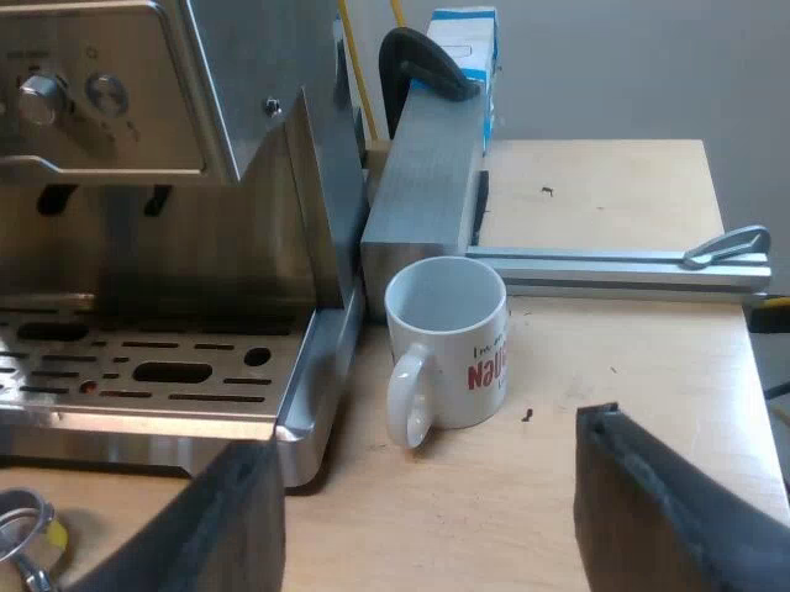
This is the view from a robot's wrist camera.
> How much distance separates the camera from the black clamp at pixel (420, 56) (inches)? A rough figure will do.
30 in
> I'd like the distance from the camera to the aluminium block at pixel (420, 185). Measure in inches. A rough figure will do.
25 in
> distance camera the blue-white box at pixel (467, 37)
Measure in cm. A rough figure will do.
88 cm
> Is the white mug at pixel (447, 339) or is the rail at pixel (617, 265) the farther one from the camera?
the rail
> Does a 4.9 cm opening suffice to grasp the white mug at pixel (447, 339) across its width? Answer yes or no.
no
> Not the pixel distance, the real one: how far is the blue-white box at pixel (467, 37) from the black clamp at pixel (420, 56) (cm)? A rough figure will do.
13 cm
